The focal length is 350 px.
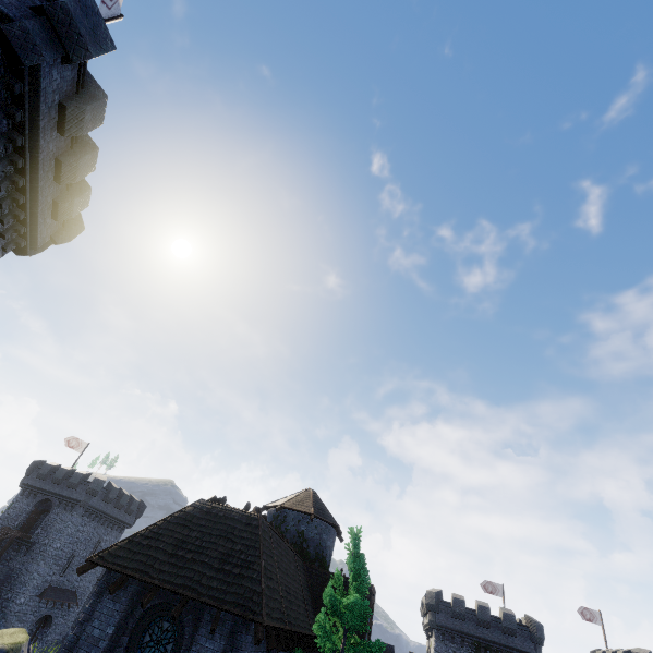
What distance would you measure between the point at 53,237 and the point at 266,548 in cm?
1765

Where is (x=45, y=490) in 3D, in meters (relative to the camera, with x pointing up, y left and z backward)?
(-20.01, 34.58, -43.44)

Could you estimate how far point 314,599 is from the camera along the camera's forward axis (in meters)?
21.6

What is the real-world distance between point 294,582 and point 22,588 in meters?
38.4

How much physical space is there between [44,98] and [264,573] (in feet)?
58.3

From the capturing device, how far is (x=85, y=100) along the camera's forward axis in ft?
39.8

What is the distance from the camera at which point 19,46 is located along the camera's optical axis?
9274 mm

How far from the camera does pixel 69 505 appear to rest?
42307 millimetres

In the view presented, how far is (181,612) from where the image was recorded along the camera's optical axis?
11762mm

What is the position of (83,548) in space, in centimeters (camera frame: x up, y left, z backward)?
(-2677, 2937, -4285)

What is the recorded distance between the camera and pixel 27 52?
9.46 m

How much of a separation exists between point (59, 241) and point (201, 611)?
1750 centimetres

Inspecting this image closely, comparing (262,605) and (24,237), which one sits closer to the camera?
(262,605)

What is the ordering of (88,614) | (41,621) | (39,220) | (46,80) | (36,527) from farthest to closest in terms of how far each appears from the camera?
(36,527)
(41,621)
(39,220)
(88,614)
(46,80)

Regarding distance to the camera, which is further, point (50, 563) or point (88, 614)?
point (50, 563)

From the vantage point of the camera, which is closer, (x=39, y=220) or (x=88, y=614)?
(x=88, y=614)

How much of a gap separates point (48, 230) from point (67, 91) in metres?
7.49

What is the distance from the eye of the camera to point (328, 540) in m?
25.0

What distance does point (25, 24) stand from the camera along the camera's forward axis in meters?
9.25

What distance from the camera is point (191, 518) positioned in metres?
15.0

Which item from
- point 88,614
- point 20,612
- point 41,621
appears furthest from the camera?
point 41,621

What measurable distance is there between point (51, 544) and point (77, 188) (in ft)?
142

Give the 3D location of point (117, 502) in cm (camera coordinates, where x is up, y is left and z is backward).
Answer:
(-2283, 2735, -4619)
